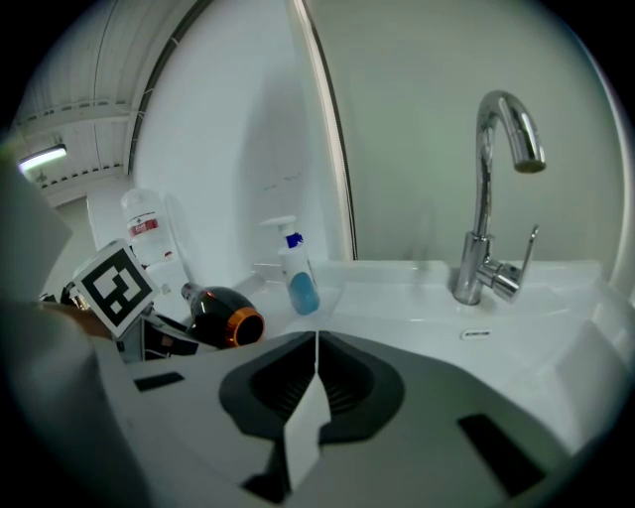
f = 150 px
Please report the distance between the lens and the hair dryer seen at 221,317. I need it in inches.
About 5.7 inches from the camera.
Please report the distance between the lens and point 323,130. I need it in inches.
About 11.1 inches from the camera.
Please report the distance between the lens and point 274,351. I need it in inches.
About 2.9 inches from the camera.
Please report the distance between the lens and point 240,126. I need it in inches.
About 12.0 inches from the camera.
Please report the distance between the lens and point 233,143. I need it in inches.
About 13.1 inches from the camera.
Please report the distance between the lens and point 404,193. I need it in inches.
About 13.4 inches from the camera.
